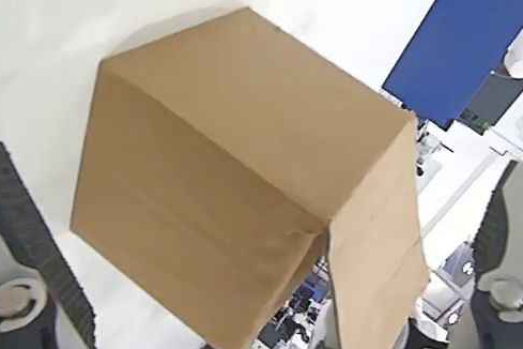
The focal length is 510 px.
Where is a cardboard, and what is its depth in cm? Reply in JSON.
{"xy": [234, 158], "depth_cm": 13.6}
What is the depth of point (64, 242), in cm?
19.6
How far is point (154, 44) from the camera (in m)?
0.161
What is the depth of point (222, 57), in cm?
16.6
